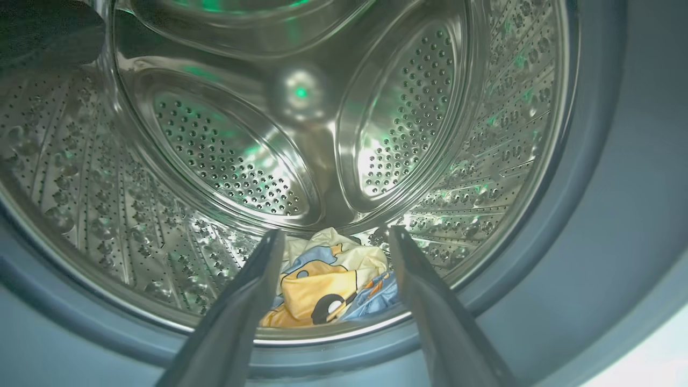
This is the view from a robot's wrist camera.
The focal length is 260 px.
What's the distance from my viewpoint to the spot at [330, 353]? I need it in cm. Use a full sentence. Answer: Measured from the camera, the spot at [330, 353] is 20.5cm away.
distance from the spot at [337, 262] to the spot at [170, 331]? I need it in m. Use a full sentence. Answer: From the spot at [337, 262] to the spot at [170, 331] it is 0.175m.
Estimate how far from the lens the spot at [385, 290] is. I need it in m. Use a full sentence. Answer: The range from the camera to the spot at [385, 290] is 0.254m.
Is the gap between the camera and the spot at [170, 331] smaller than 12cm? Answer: no
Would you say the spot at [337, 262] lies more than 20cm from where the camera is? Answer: yes
